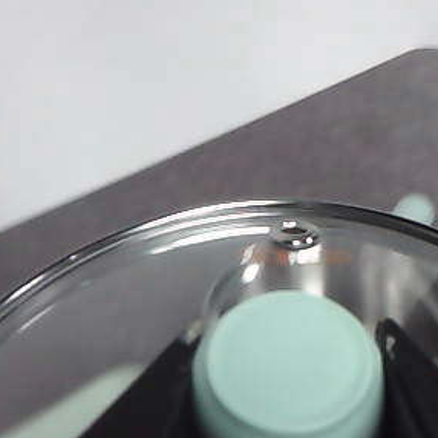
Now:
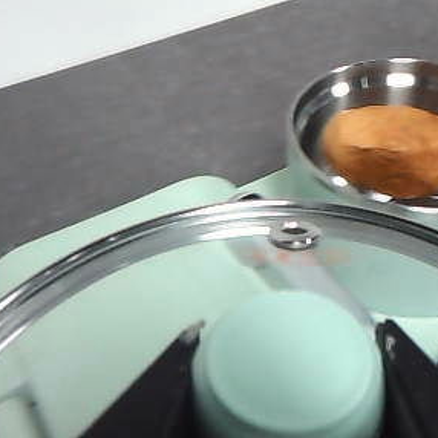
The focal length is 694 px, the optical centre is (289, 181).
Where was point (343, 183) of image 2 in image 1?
hidden
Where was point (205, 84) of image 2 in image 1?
hidden
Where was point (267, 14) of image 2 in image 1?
[173, 164]
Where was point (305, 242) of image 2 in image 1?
moved
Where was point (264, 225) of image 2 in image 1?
moved
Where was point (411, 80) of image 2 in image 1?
hidden
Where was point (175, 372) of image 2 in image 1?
on the gripper
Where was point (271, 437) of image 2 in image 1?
moved
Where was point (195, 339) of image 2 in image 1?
on the gripper
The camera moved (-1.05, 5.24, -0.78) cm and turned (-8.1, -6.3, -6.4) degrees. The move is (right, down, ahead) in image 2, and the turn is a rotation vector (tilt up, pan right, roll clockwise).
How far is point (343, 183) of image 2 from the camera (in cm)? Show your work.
Same point in image 1: hidden, so can't triangulate
Depth ≈ 39.6 cm
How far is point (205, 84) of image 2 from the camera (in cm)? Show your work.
Same point in image 1: hidden, so can't triangulate
Depth ≈ 72.1 cm
